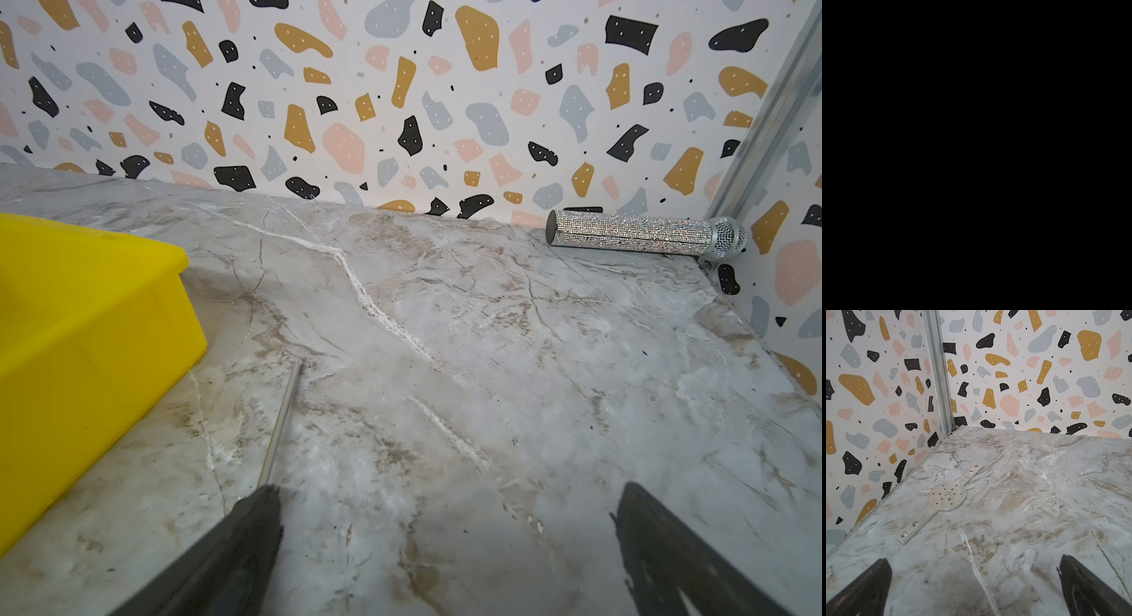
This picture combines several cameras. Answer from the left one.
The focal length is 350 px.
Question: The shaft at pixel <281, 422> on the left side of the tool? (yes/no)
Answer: Yes.

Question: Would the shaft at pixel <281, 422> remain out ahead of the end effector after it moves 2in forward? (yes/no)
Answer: Yes.

